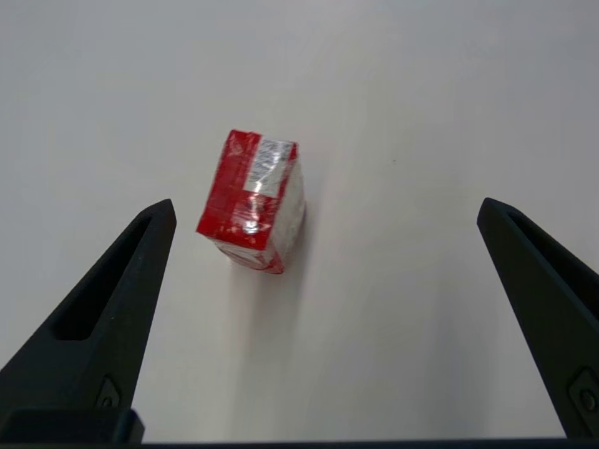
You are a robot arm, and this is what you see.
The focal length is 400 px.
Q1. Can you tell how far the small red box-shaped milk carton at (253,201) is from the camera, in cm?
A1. 16.3 cm

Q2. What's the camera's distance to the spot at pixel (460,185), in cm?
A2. 24.5 cm

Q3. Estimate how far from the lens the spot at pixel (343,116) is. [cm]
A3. 26.1 cm

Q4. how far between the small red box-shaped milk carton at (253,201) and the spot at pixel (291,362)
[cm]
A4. 10.9 cm

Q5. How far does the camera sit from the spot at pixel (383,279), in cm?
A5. 23.5 cm

